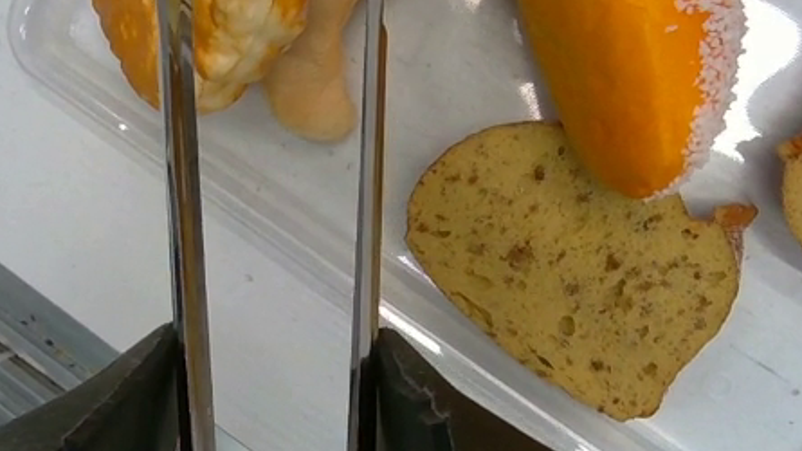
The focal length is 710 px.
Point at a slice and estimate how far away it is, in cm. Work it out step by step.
Location: (604, 287)
Endpoints: (411, 195), (719, 329)
Size in pixels = sqrt((719 - 411)**2 + (329 - 195)**2) = 336 px
Actual size ~ 11.3 cm
Depth = focal length * actual size / size in pixels = 710 * 11.3 / 336 = 23.9 cm
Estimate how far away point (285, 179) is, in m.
0.298
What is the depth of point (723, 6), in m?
0.186
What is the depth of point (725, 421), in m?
0.264
